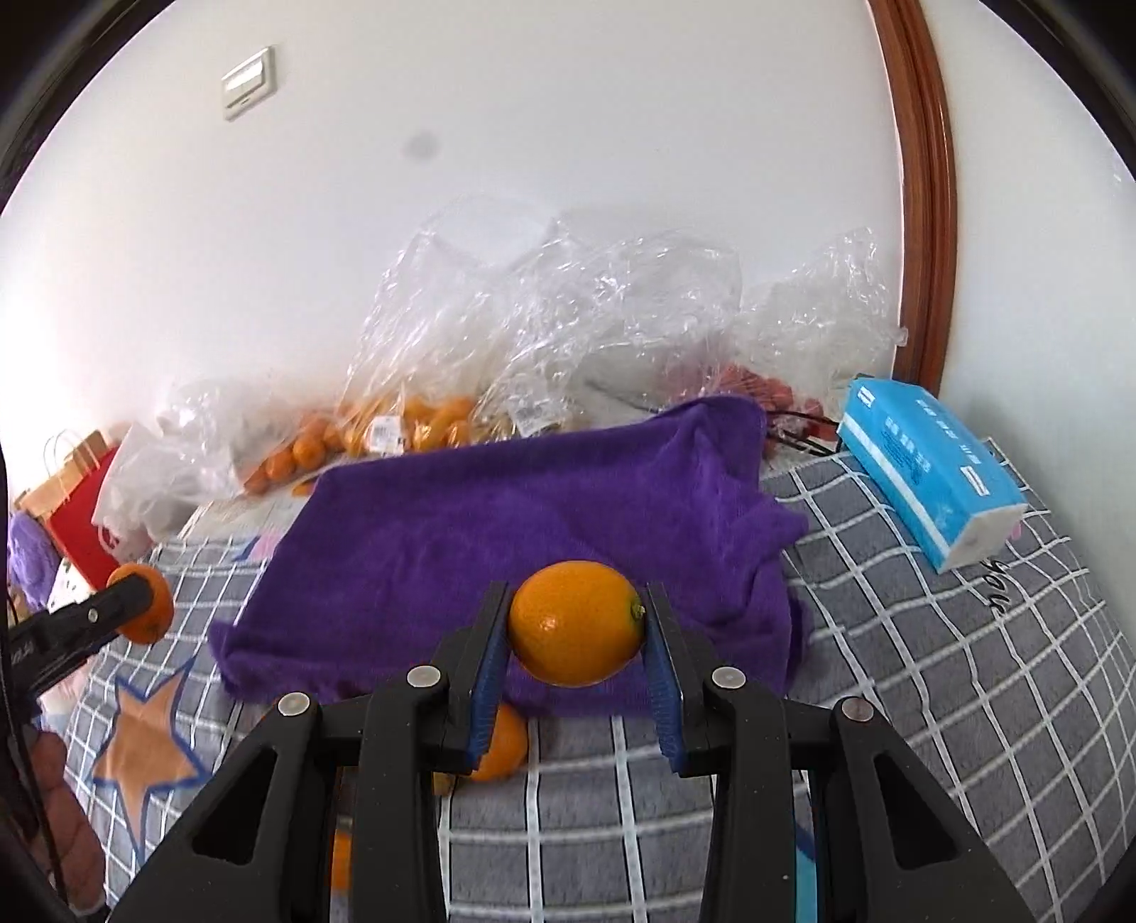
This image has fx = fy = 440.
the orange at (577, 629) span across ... 0.03 m
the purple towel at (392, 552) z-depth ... 0.31 m
